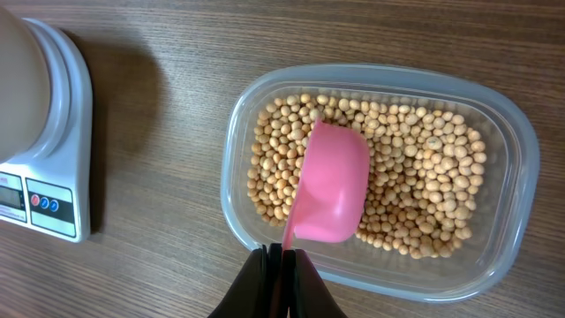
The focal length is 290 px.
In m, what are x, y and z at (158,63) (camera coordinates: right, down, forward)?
(-0.114, -0.090, 0.268)

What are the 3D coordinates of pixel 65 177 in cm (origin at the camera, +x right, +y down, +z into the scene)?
(-21.4, 1.9, 28.3)

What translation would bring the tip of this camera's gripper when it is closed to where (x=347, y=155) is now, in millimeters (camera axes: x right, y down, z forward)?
(39, -37, 67)

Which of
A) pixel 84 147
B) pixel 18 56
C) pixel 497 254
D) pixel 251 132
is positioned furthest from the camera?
pixel 84 147

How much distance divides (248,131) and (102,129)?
20.0 centimetres

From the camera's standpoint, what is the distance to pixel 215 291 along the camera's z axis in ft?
0.896

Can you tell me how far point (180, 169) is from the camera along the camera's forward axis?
272mm

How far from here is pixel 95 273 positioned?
1.040 feet

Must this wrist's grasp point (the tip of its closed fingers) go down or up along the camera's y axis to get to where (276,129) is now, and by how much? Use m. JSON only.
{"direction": "up", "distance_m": 0.054}

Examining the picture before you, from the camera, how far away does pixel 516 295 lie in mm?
201

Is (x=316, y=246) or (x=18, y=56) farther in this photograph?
(x=18, y=56)

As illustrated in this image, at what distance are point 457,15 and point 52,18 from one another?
38.3 centimetres

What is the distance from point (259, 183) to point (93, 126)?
0.710 ft

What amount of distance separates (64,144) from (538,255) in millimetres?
408

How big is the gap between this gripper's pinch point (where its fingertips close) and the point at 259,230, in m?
0.090

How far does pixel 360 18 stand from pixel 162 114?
0.192m

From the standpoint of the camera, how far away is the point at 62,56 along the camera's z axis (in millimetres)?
268

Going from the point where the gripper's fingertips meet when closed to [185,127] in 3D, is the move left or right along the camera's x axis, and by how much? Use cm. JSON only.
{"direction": "left", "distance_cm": 8.7}

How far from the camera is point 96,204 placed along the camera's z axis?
1.008 ft

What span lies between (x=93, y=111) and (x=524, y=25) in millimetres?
374

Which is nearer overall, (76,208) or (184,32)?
(184,32)

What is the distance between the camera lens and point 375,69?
15.0 cm

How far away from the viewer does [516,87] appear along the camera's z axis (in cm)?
19.0

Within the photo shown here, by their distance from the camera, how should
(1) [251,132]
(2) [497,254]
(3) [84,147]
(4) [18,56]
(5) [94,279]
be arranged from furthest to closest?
1. (5) [94,279]
2. (3) [84,147]
3. (4) [18,56]
4. (1) [251,132]
5. (2) [497,254]

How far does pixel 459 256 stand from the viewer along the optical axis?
159 mm

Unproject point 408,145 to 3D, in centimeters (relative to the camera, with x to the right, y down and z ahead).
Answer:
(8.0, -0.8, 17.8)

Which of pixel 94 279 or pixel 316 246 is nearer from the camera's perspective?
pixel 316 246
